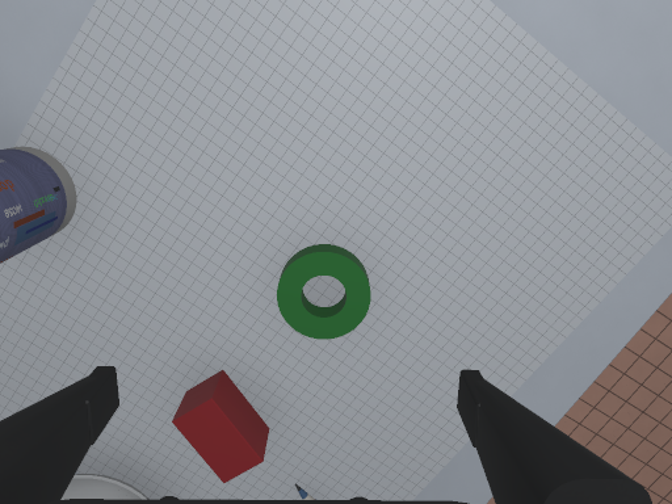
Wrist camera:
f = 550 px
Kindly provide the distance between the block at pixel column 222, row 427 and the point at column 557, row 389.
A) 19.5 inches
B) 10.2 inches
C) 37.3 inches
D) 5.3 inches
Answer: B
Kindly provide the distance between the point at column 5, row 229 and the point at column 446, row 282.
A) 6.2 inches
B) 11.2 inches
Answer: B
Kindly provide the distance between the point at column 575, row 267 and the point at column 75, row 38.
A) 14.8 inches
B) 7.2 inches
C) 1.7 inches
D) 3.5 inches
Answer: A
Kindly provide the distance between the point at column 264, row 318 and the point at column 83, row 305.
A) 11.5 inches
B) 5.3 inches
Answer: B
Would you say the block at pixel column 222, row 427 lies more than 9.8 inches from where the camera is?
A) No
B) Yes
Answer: B
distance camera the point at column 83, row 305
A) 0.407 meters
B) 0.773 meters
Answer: A
